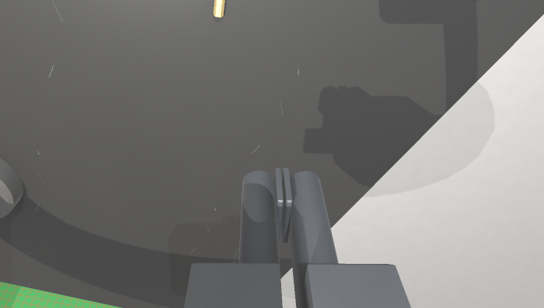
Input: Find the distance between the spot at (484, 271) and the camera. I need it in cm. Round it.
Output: 212
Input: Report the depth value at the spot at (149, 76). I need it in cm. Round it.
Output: 25
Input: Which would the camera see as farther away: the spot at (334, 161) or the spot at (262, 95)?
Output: spot at (334, 161)
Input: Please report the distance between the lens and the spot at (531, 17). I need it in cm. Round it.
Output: 23
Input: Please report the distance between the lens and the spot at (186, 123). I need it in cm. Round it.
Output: 28
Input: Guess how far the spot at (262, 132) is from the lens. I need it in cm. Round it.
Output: 29
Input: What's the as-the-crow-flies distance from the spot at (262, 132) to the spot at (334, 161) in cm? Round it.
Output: 7
